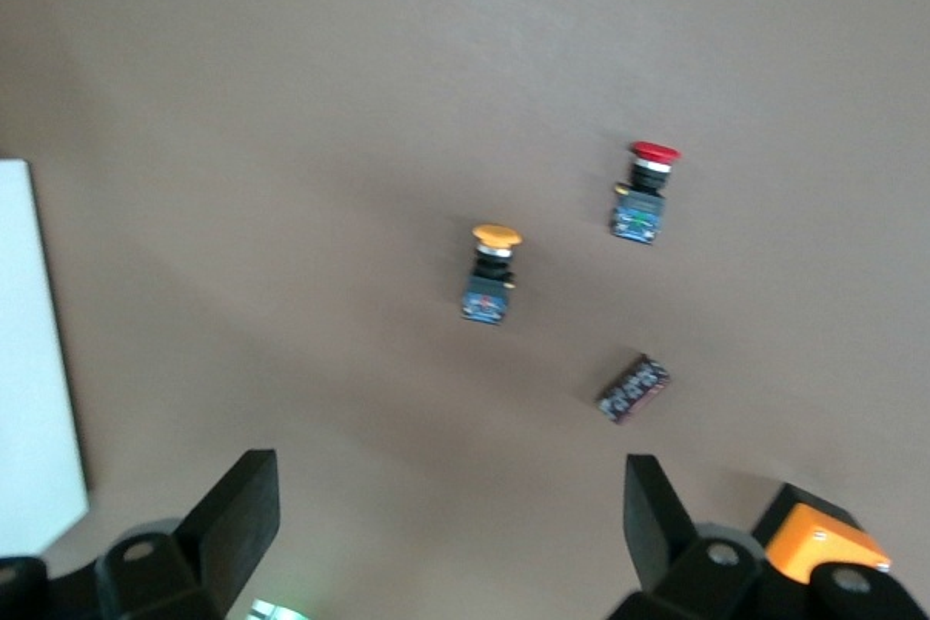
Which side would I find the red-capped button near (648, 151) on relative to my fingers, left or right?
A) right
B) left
A)
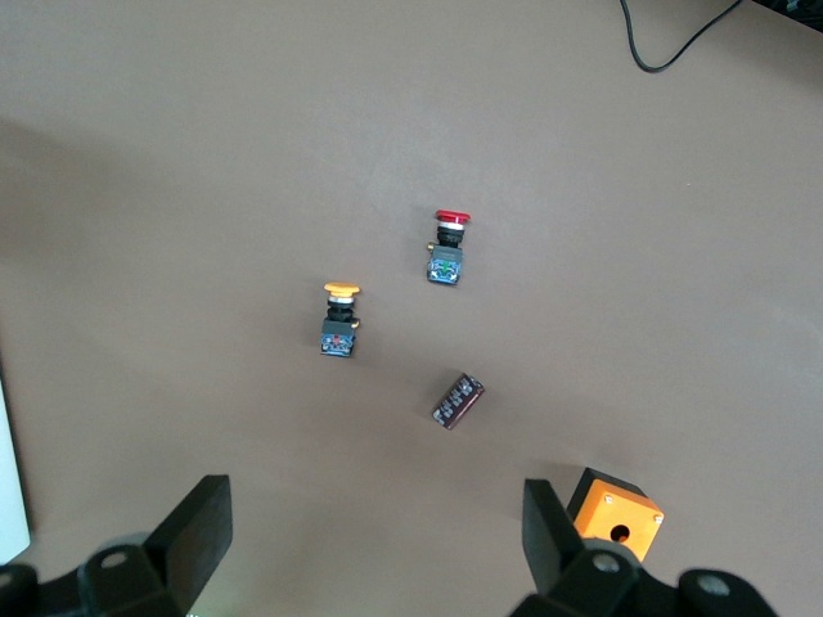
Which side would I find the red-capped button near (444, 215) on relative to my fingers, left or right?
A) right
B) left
A)
